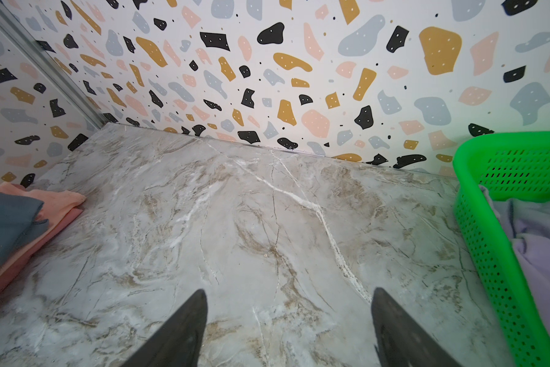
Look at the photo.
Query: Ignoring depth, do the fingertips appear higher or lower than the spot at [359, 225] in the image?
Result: Lower
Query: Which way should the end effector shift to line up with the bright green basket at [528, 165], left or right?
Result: Right
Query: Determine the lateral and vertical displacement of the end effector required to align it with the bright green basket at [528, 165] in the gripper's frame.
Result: Right: 33.1 centimeters, down: 2.2 centimeters
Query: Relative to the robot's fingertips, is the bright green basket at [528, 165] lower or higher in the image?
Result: Higher
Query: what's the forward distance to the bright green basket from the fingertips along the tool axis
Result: 19.7 centimeters
